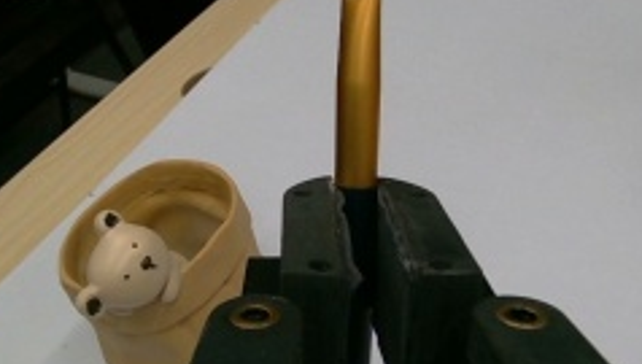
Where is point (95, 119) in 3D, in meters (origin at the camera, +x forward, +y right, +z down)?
(0.474, -0.182, -0.050)

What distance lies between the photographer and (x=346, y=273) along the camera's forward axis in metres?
0.078

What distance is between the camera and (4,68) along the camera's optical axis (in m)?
1.011

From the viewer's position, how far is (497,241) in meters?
0.291

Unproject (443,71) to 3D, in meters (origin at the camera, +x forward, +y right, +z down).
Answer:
(0.407, 0.084, -0.075)

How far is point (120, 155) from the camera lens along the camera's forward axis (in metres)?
0.434

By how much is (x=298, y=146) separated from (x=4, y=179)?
1375 millimetres

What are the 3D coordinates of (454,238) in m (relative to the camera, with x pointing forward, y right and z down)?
(0.086, 0.020, 0.008)

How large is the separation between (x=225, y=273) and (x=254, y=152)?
0.528ft

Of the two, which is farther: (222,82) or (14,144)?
(14,144)

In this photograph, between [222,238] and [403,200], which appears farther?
[222,238]

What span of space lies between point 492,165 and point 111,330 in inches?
8.69

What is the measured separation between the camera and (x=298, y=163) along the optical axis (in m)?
0.361

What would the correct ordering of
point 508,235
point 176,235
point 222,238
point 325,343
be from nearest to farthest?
point 325,343
point 222,238
point 176,235
point 508,235

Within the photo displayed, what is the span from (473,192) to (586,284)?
0.256 feet

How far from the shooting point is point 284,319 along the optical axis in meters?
0.070

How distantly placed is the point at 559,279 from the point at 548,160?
82 millimetres

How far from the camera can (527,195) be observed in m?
0.310

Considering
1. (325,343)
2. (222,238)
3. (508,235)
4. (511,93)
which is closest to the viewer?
(325,343)

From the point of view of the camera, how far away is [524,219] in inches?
11.75

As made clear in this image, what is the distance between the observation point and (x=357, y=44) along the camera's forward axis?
98 millimetres

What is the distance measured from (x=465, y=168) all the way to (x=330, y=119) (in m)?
0.098

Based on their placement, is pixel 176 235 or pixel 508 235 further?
pixel 508 235
